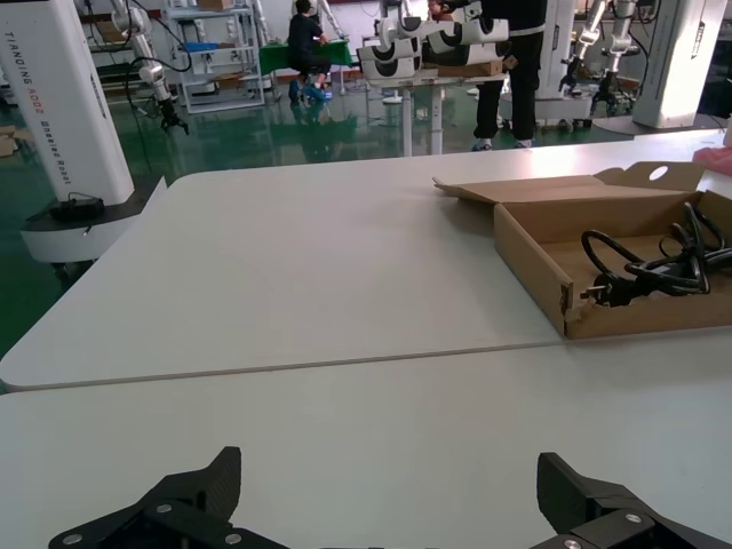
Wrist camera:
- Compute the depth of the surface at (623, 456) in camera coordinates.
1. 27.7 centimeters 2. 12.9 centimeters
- 1. 27.7 centimeters
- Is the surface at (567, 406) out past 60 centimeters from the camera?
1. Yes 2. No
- 2. No
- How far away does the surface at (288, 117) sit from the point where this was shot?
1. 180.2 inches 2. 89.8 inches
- 1. 180.2 inches
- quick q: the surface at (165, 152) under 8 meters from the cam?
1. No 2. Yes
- 2. Yes
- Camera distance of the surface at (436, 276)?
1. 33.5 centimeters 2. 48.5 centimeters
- 2. 48.5 centimeters
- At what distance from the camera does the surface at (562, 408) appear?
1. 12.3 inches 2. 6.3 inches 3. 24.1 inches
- 1. 12.3 inches
